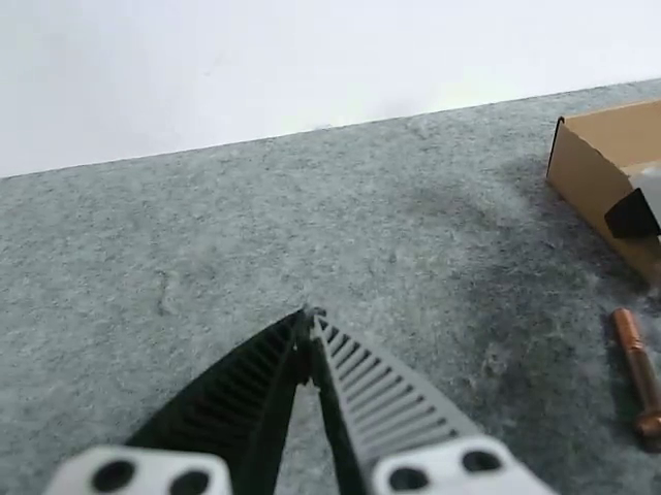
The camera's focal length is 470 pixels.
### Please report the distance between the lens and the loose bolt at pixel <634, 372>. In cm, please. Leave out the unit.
21.2

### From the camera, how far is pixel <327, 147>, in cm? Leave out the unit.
42.0

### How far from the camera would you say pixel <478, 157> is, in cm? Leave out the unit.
38.1

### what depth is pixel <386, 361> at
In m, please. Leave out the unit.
0.108

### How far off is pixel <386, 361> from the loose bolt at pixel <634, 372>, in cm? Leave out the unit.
16.6

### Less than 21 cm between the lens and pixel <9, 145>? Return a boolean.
false

